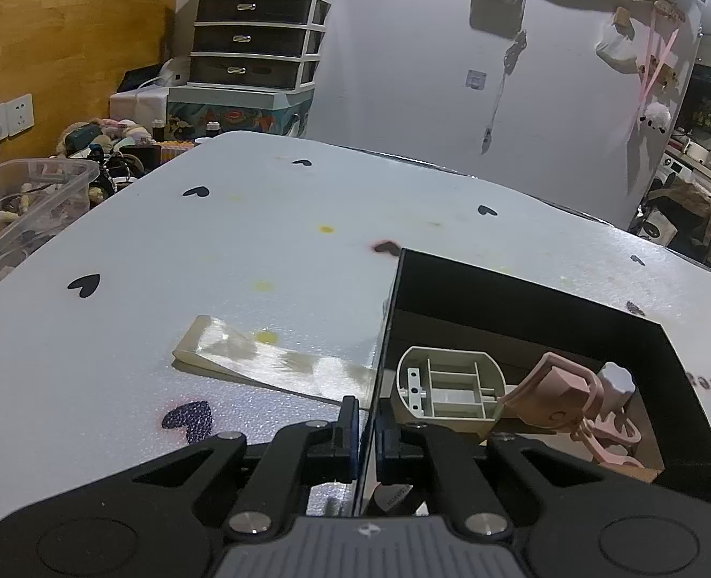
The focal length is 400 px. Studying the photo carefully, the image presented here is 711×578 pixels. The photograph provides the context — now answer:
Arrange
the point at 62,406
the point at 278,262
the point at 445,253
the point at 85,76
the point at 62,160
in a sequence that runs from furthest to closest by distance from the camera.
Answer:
the point at 85,76 > the point at 62,160 > the point at 445,253 > the point at 278,262 > the point at 62,406

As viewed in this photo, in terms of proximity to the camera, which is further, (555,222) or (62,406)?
(555,222)

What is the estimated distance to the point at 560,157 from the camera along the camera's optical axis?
3.567 feet

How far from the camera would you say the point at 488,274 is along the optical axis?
231mm

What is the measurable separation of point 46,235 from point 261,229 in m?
0.289

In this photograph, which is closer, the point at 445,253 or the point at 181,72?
the point at 445,253

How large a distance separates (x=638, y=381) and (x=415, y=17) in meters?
1.132

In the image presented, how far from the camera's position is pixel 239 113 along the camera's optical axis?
3.028 ft

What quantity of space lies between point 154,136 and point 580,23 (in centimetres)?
125.4

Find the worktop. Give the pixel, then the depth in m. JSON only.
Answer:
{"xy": [261, 222], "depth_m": 0.376}

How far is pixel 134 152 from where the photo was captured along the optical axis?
815mm

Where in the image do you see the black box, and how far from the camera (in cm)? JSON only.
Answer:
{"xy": [529, 287], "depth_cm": 23.1}

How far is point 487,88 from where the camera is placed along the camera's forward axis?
1.038 metres

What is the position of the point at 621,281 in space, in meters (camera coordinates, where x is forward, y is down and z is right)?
(0.424, -0.014, 0.335)

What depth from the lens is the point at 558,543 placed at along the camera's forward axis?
0.047m

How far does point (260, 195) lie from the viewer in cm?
42.2

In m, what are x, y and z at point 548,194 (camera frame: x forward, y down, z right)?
(1.155, -0.311, 0.616)

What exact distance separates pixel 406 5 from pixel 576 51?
0.517 m

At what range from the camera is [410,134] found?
1.164 metres
